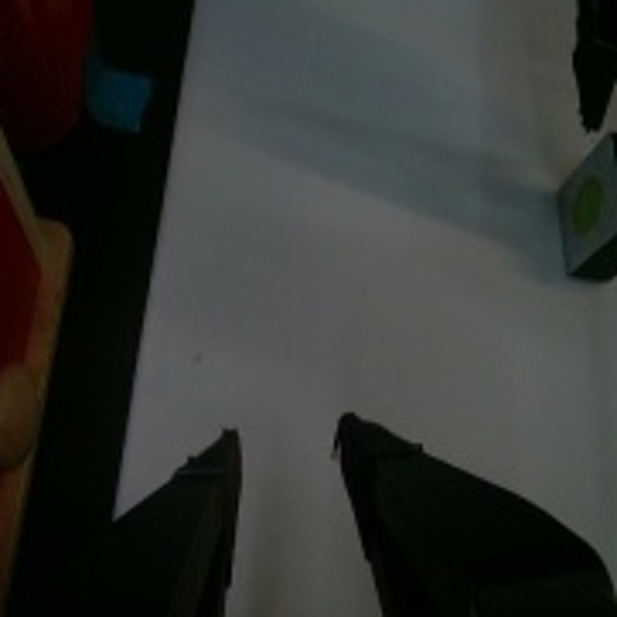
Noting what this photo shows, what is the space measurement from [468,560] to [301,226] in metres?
0.165

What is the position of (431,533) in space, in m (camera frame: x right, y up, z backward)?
(0.020, -0.028, -0.085)

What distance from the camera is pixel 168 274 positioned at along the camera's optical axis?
0.695 ft

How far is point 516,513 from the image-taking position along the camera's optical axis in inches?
3.40

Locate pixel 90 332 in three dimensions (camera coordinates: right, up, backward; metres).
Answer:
(-0.085, -0.007, -0.201)

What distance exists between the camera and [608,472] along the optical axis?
218 millimetres

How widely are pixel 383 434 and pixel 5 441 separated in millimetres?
98

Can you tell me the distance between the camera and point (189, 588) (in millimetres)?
80

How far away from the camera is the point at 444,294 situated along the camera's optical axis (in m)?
0.231

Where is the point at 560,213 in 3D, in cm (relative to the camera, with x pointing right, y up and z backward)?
(11.8, 3.3, -25.3)

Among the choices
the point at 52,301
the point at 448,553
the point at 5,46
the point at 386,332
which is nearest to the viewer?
the point at 448,553

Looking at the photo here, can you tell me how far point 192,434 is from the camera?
194 millimetres

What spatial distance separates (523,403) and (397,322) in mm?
58

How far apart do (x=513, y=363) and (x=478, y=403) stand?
22 millimetres

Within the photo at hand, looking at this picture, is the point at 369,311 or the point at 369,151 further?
the point at 369,151

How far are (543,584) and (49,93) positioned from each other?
203 millimetres

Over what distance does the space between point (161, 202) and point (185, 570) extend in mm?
164

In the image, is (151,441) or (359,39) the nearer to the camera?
(151,441)

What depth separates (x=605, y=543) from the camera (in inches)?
8.16

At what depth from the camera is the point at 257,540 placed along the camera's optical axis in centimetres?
18.6

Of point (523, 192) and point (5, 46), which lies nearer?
point (5, 46)

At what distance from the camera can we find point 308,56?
0.260 meters

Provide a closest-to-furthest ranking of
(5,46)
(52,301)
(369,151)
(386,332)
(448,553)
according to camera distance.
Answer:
(448,553)
(5,46)
(52,301)
(386,332)
(369,151)
